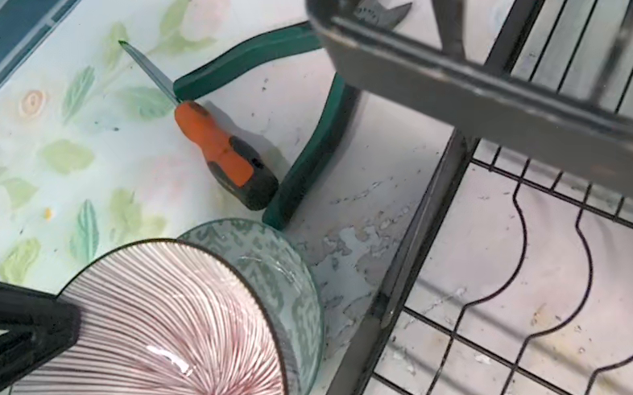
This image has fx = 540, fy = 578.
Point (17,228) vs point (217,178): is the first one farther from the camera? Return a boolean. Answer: True
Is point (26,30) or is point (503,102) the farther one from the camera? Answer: point (26,30)
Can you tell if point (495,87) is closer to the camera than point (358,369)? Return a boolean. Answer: True
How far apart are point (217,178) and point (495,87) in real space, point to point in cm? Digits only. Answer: 30.5
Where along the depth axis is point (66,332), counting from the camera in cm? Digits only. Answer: 22.0
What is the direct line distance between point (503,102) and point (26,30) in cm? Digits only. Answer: 56.3
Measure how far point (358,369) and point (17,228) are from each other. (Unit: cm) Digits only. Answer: 30.1
